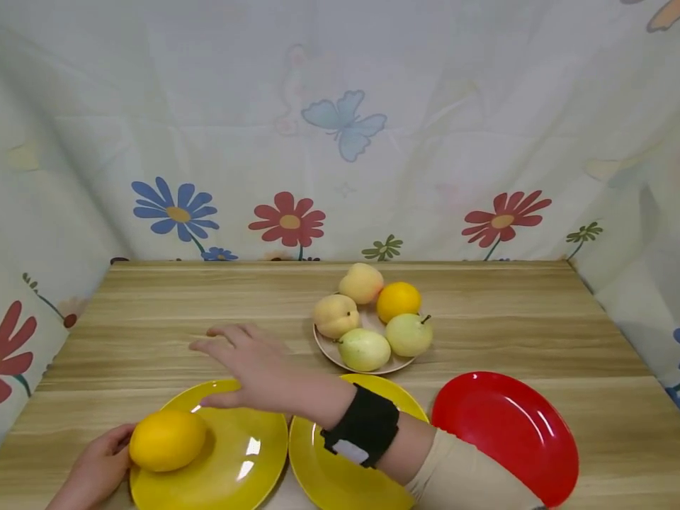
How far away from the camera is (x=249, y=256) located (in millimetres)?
766

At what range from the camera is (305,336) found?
2.041 ft

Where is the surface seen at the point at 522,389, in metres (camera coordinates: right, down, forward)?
(0.270, 0.221, 0.515)

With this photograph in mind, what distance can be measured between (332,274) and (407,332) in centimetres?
26.0

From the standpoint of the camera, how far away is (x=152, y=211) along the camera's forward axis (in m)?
0.654

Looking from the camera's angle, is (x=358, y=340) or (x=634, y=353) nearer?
(x=358, y=340)

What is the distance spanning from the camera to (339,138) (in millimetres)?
543

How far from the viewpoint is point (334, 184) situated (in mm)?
613

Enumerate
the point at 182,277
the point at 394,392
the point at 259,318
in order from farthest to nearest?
the point at 182,277 → the point at 259,318 → the point at 394,392

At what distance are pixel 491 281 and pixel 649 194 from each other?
31.2cm

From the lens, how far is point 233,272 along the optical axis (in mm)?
737

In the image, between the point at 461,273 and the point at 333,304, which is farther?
the point at 461,273

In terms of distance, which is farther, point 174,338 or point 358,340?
point 174,338

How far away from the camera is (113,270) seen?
2.412 ft

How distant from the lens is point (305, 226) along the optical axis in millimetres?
698

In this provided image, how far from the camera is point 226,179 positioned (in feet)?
1.958

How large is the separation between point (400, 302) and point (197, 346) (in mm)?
338

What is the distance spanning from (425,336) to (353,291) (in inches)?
5.98

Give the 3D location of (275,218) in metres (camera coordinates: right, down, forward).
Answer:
(-0.126, -0.078, 0.678)

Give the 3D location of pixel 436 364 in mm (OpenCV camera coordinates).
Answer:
(164, 208, 592)

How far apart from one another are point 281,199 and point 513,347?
512mm

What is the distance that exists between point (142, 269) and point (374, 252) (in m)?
0.495

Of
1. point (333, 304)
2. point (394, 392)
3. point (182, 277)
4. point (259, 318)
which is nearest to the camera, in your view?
point (394, 392)
